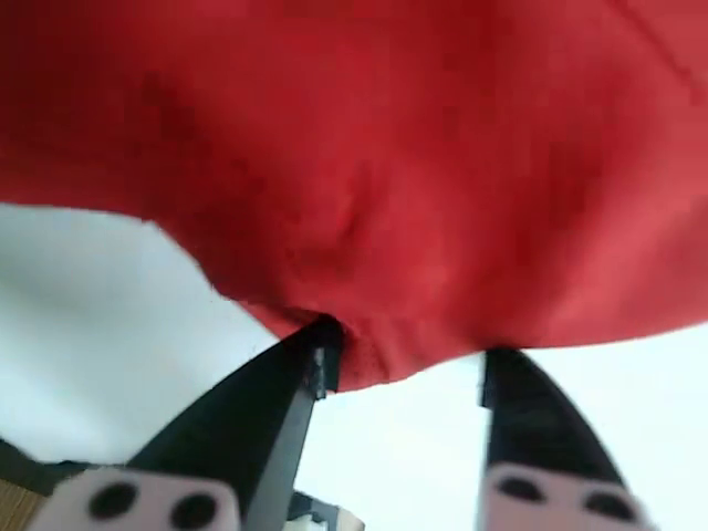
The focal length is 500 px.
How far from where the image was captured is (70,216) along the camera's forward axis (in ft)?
0.351

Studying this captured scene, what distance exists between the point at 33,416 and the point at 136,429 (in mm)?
39

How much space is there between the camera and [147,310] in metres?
0.122

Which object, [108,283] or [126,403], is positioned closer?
[108,283]

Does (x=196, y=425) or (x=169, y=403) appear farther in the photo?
(x=169, y=403)

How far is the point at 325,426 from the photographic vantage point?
14.4 cm

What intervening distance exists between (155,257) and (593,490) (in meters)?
0.095

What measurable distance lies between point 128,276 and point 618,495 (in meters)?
0.105

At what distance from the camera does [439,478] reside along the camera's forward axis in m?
0.154

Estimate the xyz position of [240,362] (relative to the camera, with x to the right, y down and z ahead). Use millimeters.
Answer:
(-33, 25, 131)

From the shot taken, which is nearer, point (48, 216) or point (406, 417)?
point (48, 216)

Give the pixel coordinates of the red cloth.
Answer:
(365, 167)

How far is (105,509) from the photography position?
0.232 ft

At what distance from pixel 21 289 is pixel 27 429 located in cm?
8.3

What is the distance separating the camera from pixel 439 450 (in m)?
0.143

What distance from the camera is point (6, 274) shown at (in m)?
0.121

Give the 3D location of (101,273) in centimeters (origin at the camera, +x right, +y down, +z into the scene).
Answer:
(-6.1, 0.2, 11.5)

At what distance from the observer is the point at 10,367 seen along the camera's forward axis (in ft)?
0.495
